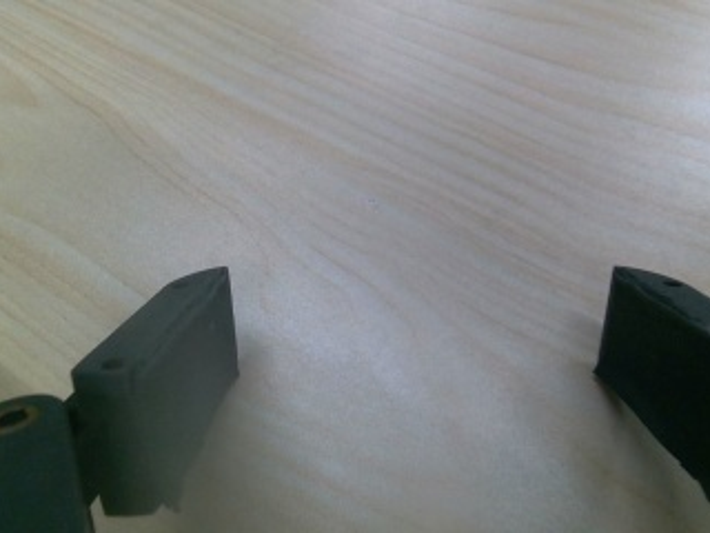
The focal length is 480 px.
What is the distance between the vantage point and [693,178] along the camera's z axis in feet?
0.40

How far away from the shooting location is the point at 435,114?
0.450 feet

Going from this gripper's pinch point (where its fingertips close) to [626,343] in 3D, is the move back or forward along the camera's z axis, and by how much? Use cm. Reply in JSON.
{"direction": "back", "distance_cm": 3.3}

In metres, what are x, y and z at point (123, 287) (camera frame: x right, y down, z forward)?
(-0.054, 0.005, 0.114)

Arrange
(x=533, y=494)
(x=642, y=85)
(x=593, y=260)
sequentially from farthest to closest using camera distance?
(x=642, y=85) > (x=593, y=260) > (x=533, y=494)

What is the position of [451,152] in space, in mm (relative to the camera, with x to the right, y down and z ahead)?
(26, -31, 130)

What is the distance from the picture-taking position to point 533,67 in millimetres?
145

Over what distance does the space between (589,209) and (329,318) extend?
7.1 cm

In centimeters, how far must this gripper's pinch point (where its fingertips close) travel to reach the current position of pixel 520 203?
3.7

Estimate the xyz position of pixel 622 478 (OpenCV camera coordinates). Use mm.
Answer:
(51, 41, 90)

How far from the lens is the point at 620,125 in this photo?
132mm

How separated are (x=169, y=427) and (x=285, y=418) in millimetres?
34

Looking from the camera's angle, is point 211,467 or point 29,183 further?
point 29,183

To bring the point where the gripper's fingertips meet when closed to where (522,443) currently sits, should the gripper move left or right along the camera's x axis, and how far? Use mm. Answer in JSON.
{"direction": "right", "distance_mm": 19}

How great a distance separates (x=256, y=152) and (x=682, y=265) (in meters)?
0.11

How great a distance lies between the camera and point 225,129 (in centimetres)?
13.7

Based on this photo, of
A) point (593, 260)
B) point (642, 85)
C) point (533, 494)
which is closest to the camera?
point (533, 494)

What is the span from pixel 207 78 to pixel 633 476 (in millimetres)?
150

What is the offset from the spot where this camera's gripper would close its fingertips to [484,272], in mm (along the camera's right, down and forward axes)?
(17, -5, 0)

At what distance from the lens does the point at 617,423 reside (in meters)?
0.09

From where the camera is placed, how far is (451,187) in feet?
0.41

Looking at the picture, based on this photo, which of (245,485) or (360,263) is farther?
(360,263)

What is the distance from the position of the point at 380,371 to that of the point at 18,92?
0.14 metres

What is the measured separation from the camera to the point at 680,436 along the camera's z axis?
69 mm

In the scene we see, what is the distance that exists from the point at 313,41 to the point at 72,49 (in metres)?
0.08

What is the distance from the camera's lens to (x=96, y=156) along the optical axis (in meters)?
0.13

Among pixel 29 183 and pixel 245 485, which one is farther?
pixel 29 183
